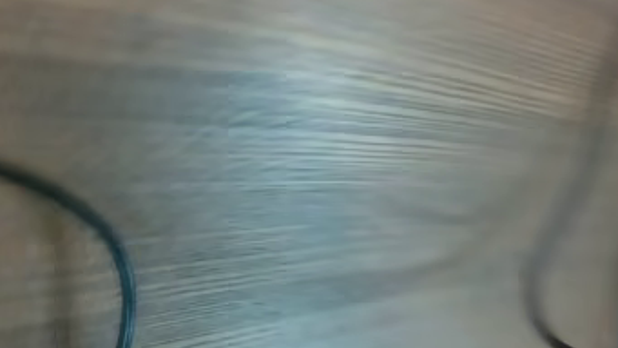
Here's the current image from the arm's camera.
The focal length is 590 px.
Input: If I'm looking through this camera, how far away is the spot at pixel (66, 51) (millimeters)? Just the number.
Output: 134
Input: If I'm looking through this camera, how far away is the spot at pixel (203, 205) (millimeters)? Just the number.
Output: 167
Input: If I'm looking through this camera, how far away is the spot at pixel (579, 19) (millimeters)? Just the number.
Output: 283
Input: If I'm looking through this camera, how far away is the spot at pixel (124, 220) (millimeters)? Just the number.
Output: 151
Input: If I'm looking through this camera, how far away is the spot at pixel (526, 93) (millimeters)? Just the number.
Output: 268
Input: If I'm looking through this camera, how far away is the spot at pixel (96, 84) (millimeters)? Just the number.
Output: 140
